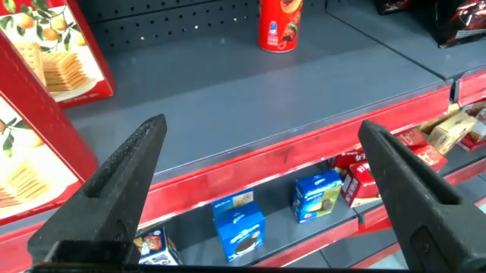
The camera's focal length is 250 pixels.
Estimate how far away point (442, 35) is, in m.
0.407
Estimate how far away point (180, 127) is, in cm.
29.0
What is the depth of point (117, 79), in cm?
36.7
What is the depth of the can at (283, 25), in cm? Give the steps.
Real span ≈ 6.2 cm
Edge pixels: (259, 24), (299, 26)
Span in pixels = √((299 - 259)² + (26 - 24)²) = 40 px
Depth = focal length · real span / span in pixels = 250 · 6.2 / 40 = 38.8 cm
